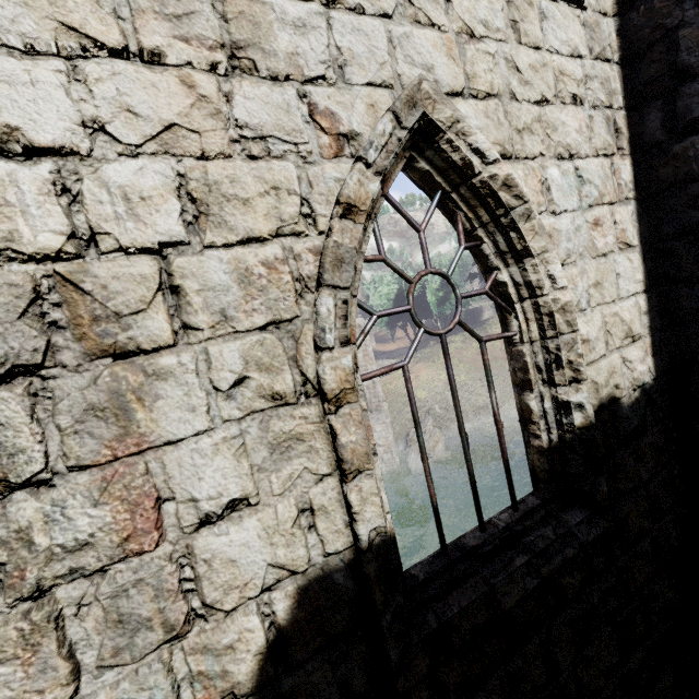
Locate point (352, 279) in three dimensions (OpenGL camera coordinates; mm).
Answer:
(15, 395, -1961)

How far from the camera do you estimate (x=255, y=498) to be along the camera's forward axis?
166cm

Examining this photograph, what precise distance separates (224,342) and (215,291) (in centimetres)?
24

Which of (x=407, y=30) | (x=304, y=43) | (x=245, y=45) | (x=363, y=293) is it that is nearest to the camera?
(x=245, y=45)

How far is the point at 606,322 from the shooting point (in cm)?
298

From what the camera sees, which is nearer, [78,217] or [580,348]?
[78,217]

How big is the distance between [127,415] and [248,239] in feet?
3.11

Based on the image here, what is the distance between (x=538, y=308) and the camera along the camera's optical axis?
105 inches

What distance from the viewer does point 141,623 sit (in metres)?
1.45

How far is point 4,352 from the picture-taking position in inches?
50.9

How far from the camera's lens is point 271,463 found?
5.59ft

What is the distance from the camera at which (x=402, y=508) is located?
19.1m

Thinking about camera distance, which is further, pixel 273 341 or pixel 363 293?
pixel 363 293

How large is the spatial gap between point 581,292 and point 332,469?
8.11 ft

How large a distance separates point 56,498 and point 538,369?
3.01 m

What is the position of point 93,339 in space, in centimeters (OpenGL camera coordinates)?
(-103, 4, -141)

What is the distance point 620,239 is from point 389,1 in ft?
8.72

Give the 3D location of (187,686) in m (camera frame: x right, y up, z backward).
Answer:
(-0.70, -1.46, -1.51)

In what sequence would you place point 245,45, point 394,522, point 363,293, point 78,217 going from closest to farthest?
point 78,217, point 245,45, point 394,522, point 363,293

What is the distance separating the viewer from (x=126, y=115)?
1490mm

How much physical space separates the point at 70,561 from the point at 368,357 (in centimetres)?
2495

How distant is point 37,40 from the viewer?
1.37 meters

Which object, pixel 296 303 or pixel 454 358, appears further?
pixel 454 358
